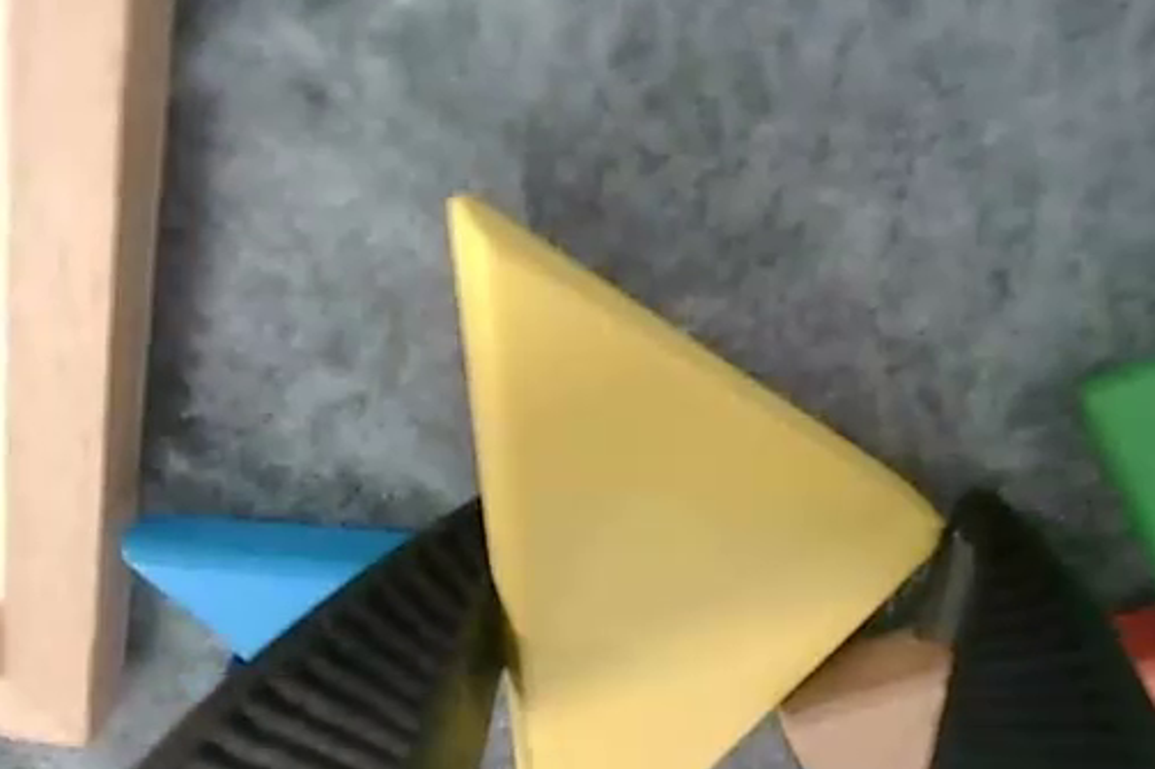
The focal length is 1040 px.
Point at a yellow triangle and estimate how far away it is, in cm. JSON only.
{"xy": [692, 540], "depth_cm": 10.1}
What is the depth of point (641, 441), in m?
0.09
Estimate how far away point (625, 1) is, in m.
0.09
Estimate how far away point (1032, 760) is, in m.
0.08
